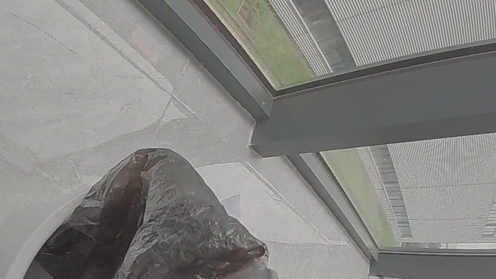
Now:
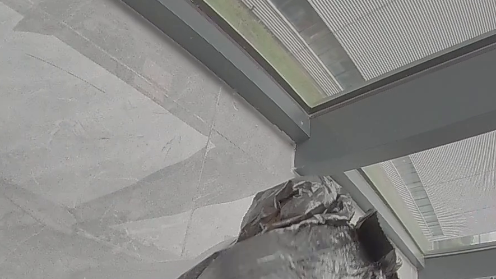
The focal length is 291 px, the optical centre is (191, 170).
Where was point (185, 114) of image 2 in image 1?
[148, 80]
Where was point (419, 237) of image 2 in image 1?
[381, 234]
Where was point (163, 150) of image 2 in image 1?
[122, 110]
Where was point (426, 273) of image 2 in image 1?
[379, 266]
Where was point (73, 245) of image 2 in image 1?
[30, 181]
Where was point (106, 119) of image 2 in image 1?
[73, 77]
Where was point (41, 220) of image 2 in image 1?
[6, 157]
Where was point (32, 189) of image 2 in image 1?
[1, 130]
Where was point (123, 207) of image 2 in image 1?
[77, 155]
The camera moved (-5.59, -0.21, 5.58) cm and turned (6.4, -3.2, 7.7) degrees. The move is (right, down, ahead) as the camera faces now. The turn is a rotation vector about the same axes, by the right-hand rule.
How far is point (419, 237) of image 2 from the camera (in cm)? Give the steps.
In image 1: (381, 234)
Lens distortion: too large to triangulate
Estimated depth: about 121.6 cm
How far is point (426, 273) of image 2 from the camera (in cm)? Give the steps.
In image 1: (379, 266)
Lens distortion: too large to triangulate
Estimated depth: about 135.4 cm
